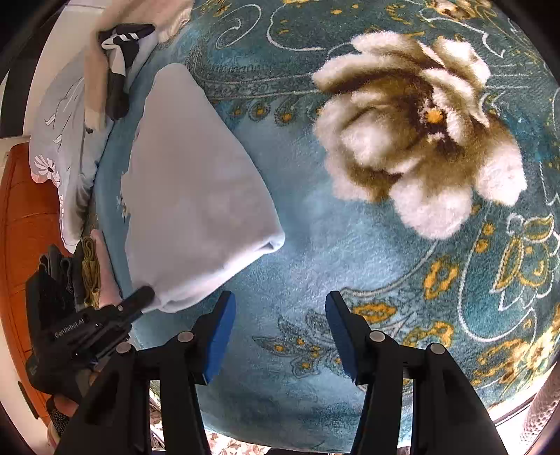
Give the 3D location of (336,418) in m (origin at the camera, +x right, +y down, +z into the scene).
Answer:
(0.061, 0.199, 0.168)

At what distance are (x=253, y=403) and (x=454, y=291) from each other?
269mm

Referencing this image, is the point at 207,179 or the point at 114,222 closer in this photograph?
the point at 207,179

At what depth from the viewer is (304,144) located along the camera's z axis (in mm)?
142

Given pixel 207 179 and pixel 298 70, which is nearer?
pixel 298 70

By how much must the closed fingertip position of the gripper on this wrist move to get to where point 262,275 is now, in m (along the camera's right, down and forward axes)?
(-0.016, -0.003, 0.052)

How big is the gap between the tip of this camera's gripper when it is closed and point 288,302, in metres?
0.046

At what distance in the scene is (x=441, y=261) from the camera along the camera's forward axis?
108mm

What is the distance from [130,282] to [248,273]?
0.330 metres

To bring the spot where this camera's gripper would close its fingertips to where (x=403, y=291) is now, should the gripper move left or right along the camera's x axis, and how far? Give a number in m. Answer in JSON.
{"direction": "right", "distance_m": 0.081}

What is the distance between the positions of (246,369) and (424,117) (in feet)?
0.938

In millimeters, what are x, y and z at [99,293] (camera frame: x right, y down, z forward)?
(-410, 128, 347)

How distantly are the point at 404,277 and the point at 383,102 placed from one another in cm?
11.6

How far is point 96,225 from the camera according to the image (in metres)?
0.458

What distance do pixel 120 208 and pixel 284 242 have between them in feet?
1.216

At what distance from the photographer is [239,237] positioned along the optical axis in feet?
0.550

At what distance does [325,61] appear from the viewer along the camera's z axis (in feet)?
0.392

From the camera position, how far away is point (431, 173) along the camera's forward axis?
0.102 metres

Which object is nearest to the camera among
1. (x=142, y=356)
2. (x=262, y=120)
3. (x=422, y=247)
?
(x=142, y=356)

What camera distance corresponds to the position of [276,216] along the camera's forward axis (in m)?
0.158

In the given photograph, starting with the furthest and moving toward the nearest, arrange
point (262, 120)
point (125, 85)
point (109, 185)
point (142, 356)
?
1. point (109, 185)
2. point (125, 85)
3. point (262, 120)
4. point (142, 356)

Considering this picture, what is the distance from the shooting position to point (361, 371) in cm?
6.2

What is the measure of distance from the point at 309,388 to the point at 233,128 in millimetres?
260

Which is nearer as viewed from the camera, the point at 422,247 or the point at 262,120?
the point at 422,247

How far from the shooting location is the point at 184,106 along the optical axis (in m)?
0.186

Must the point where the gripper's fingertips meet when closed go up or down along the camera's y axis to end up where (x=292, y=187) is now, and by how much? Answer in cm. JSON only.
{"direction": "up", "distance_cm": 7.2}

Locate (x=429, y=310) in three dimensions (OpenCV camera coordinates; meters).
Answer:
(0.102, 0.050, 0.115)
